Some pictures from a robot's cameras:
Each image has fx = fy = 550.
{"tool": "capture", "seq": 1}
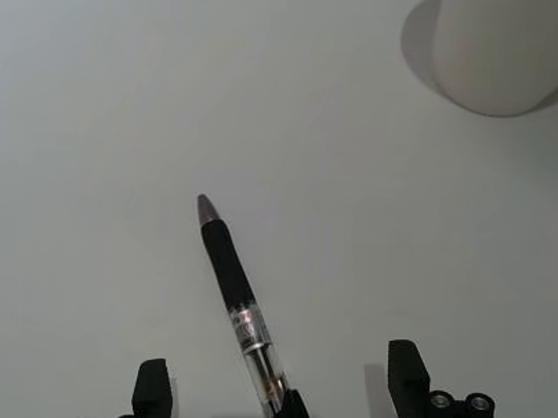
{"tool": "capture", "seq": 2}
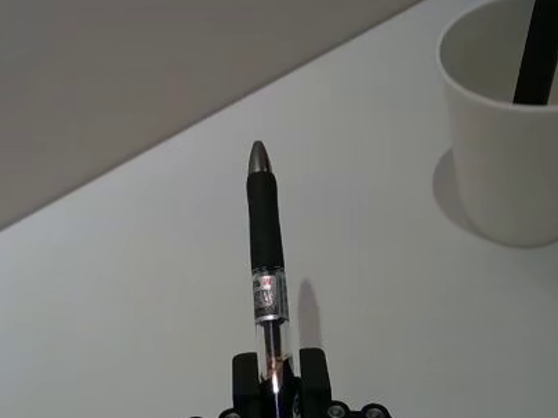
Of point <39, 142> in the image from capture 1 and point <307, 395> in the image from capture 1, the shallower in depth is point <307, 395> in the image from capture 1.
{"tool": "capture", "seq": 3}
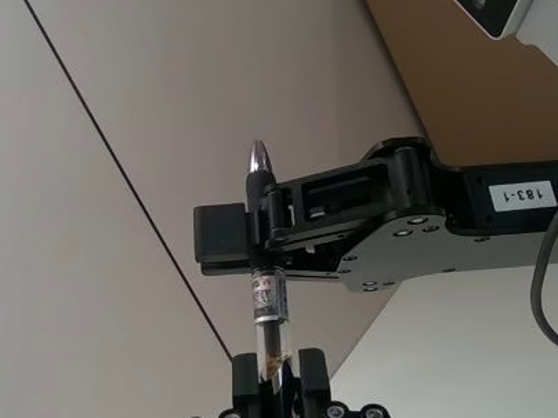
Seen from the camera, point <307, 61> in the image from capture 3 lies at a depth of 80.8cm.
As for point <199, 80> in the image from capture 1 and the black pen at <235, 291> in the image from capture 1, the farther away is point <199, 80> in the image from capture 1.
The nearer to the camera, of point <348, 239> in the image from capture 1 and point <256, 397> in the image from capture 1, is point <256, 397> in the image from capture 1.
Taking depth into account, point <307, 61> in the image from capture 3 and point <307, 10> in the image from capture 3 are 9.5cm apart.
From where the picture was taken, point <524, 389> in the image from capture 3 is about 51.6cm away.
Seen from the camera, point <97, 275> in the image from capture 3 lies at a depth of 51.0cm.
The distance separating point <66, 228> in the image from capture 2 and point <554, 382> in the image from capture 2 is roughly 31.0cm.
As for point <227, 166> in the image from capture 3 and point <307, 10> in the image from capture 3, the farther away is point <307, 10> in the image from capture 3.
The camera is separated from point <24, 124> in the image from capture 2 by 40.3cm.
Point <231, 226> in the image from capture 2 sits 35.9cm from the camera.
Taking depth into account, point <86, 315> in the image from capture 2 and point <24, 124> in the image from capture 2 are 16.5cm apart.
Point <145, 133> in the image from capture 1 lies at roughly 28.6cm from the camera.
